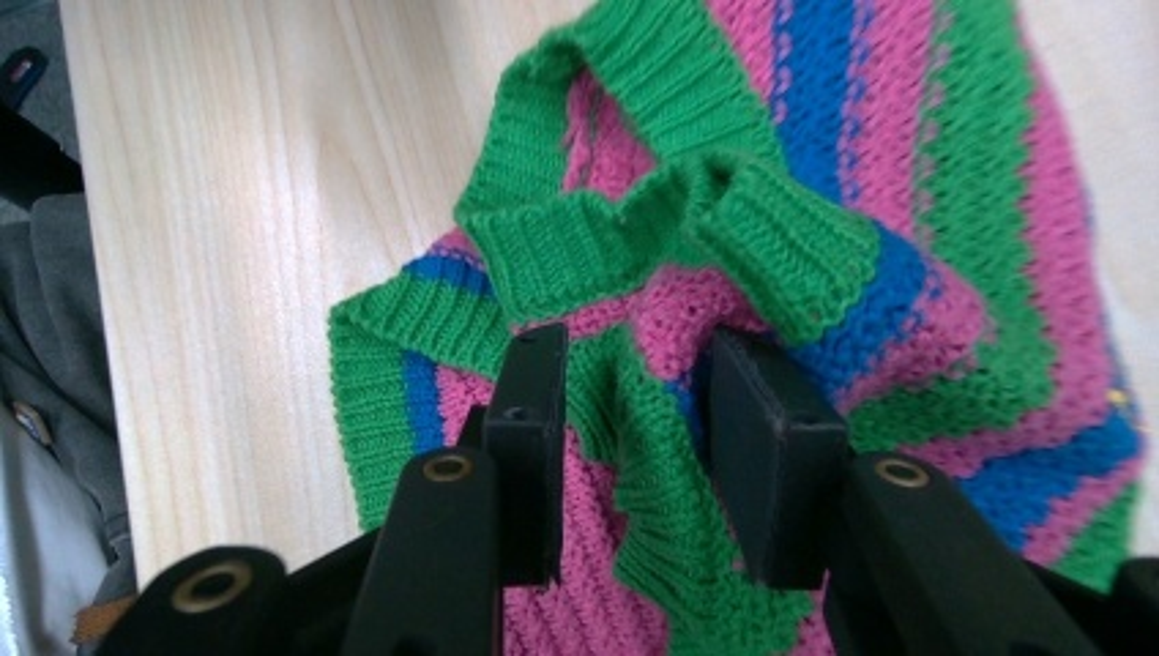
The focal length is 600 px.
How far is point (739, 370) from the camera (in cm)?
7.9
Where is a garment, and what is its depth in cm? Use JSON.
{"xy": [774, 170], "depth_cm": 7.6}
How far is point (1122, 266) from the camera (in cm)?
12.9
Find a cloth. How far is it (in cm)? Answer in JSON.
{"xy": [53, 364], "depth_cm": 25.5}
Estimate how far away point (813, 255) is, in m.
0.074
